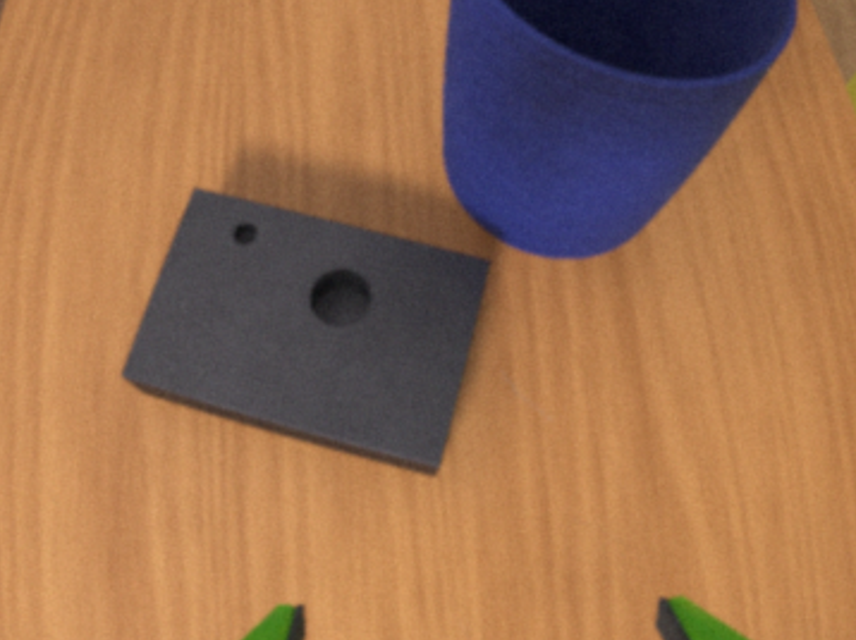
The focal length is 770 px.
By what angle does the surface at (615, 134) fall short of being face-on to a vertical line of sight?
Approx. 90 degrees.
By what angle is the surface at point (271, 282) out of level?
Approx. 0 degrees.
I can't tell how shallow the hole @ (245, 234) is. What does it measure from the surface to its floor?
Approx. 0.7 cm.
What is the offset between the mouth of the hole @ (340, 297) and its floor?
Approx. 1.7 cm.
